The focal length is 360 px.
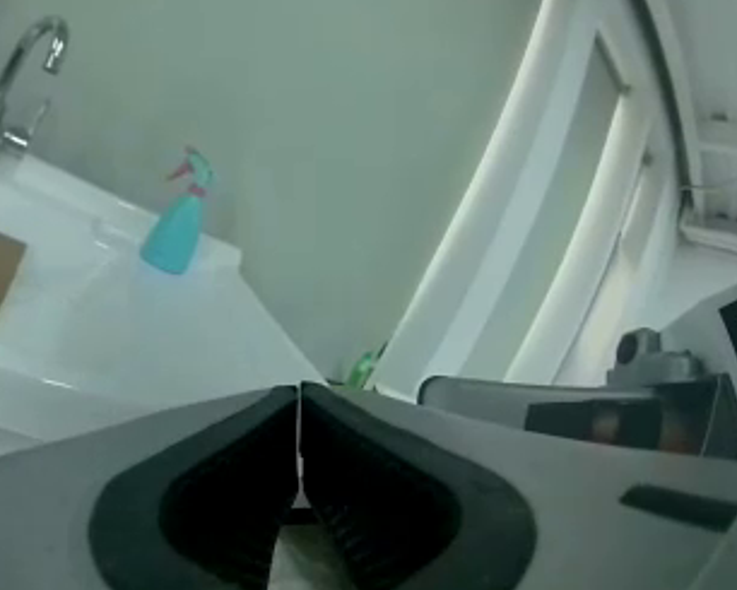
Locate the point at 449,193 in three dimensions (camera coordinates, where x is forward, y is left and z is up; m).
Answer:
(1.318, -0.304, 0.360)

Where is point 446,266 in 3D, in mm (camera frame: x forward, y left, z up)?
(1382, -291, 102)

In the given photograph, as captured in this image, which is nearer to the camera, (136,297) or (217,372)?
(217,372)

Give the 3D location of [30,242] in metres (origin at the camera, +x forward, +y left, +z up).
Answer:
(0.376, 0.473, 0.051)

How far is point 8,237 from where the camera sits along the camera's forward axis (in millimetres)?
348

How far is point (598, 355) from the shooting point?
2.74 metres

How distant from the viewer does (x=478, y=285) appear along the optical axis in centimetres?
132.5

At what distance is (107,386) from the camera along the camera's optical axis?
0.660ft

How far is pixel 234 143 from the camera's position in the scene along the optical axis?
78.9cm

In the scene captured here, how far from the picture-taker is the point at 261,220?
922mm

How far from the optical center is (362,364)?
1217 millimetres

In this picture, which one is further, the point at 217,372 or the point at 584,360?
the point at 584,360

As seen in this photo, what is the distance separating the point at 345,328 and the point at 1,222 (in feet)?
3.42

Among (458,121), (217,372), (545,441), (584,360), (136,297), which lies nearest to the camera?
(545,441)

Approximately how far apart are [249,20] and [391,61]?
1.498ft

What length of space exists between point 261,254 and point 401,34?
78.8cm

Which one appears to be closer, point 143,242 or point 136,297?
point 136,297

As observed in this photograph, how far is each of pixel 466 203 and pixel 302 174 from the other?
27.93 inches

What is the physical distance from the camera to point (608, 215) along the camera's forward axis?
201.6 cm

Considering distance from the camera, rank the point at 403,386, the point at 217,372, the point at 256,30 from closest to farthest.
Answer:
1. the point at 217,372
2. the point at 256,30
3. the point at 403,386

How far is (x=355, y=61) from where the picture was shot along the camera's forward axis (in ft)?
2.91

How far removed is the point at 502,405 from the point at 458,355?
1.32m

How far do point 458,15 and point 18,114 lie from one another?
1.35m
